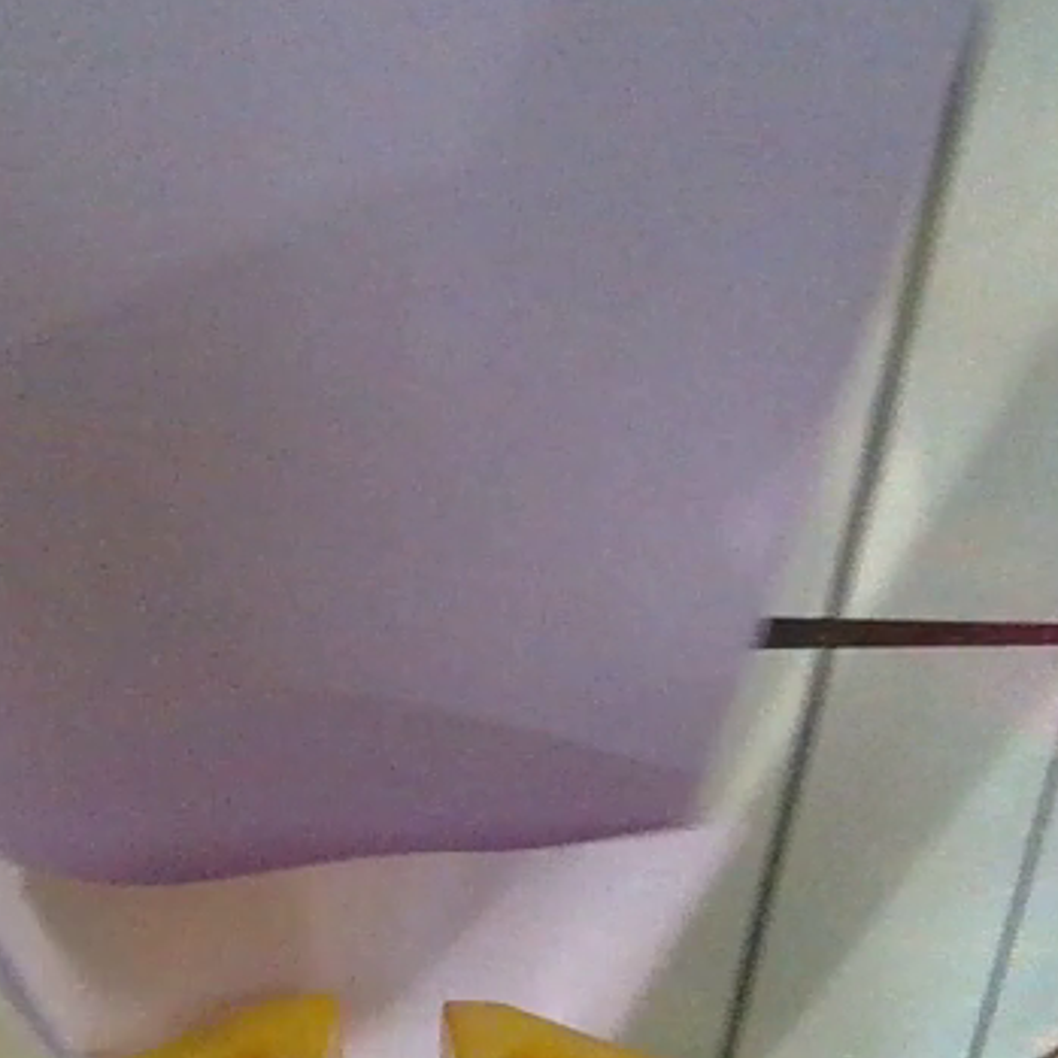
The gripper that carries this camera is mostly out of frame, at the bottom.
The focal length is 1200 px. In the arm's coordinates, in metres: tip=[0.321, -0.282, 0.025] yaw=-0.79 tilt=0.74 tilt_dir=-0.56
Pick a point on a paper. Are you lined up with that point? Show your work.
Paper: pixel (377, 341)
Where the gripper would land if lowered straight down: (262, 966)
Error right in the picture: about 0.012 m
Error up in the picture: about 0.053 m
Picture right, in the arm's axes = (cos(yaw), sin(yaw)) = (cos(-0.79), sin(-0.79)) = (0.704, -0.710)
Picture up, in the arm's axes = (-sin(yaw), cos(yaw)) = (0.710, 0.704)
Move = error right * picture right + error up * picture up = 0.012 * (0.704, -0.710) + 0.053 * (0.710, 0.704) = (0.046, 0.029) m
Goal = tip + move = (0.321, -0.282) + (0.046, 0.029) = (0.367, -0.253) m
Length of the move = sqrt(0.046^2 + 0.029^2) = 0.054 m
Lined up (within 0.02 m)? 0.054 >= 0.02, so no
